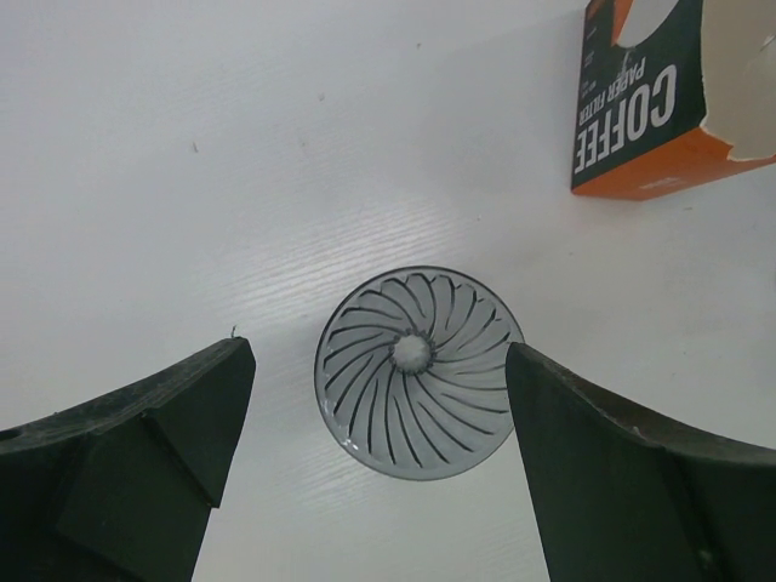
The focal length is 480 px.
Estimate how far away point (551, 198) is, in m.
0.329
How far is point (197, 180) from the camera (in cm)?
31.7
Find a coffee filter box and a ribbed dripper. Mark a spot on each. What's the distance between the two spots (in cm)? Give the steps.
Coffee filter box: pixel (643, 98), depth ≈ 24.0 cm
Ribbed dripper: pixel (412, 358), depth ≈ 31.0 cm
Difference across the image ≈ 18.2 cm
Depth difference = 31.0 - 24.0 = 7.0 cm
Distance = √(difference across the image² + depth difference²) = √(18.2² + 7.0²) = 19.5 cm
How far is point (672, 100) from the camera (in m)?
0.216
